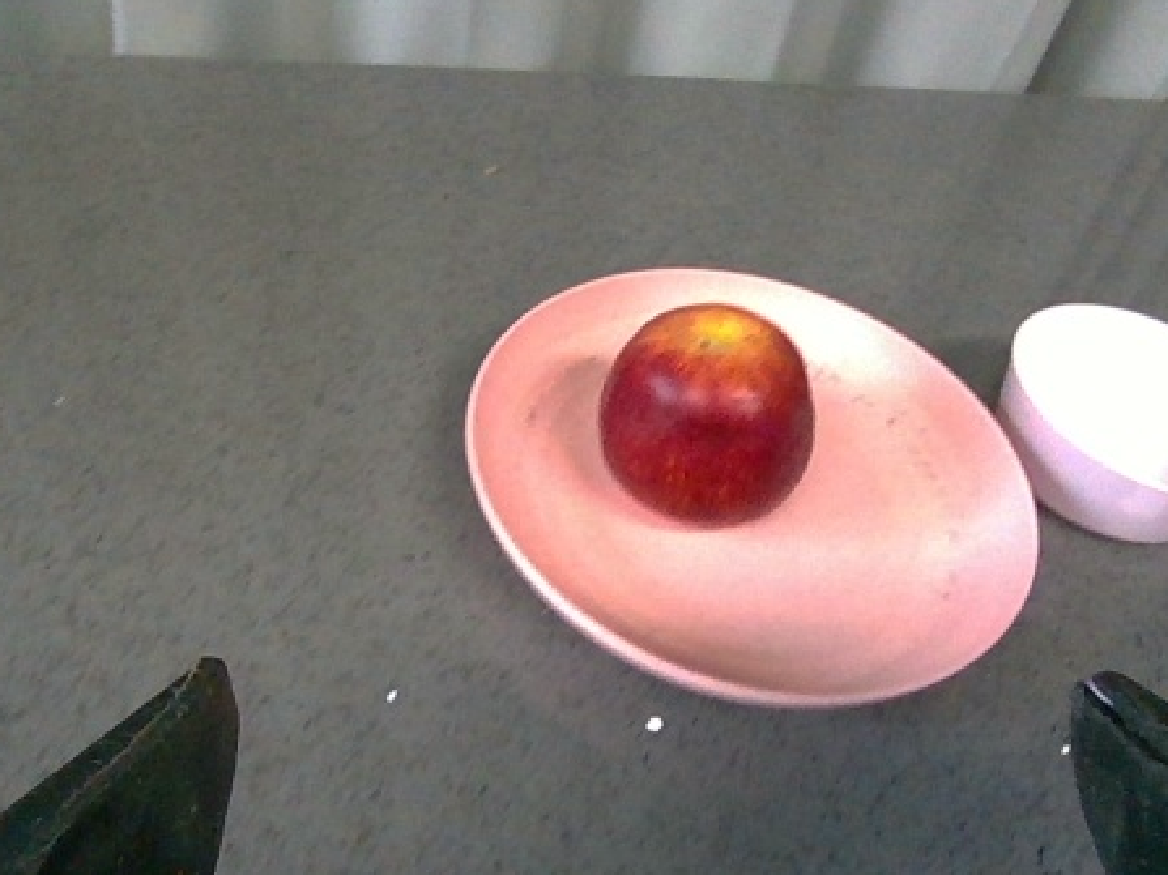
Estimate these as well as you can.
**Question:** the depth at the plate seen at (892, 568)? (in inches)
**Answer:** Around 15.5 in.

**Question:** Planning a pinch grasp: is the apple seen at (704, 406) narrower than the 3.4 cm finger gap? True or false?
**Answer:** False.

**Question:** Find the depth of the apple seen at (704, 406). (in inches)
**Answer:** Around 13.9 in.

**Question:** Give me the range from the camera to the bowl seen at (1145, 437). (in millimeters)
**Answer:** Around 468 mm.

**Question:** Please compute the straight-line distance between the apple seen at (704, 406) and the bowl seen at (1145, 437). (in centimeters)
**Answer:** Around 24.6 cm.

